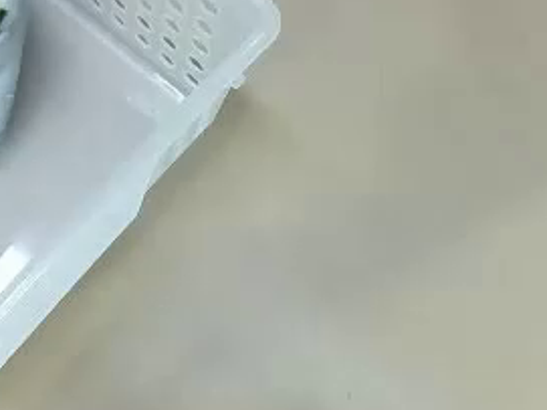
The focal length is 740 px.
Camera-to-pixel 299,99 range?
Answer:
The camera is 266 millimeters from pixel 299,99.
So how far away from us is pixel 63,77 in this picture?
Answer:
Maybe 256 millimeters.
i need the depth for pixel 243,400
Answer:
About 235 millimeters from the camera.
